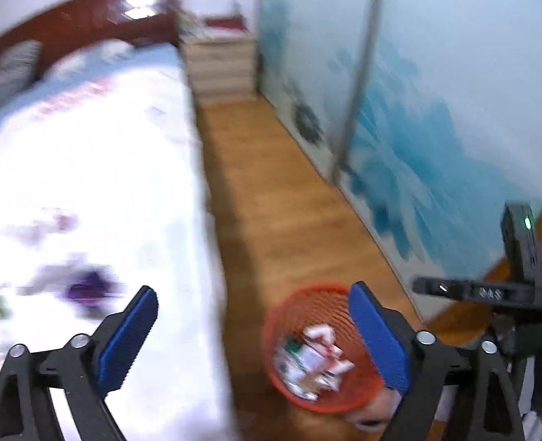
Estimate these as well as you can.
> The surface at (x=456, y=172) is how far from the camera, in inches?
about 21.4 in
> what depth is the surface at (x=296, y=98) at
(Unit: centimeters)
about 126.8 cm
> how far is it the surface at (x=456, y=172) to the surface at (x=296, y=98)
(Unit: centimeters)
about 96.2 cm
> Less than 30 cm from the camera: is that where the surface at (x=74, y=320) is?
yes
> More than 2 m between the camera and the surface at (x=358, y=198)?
no
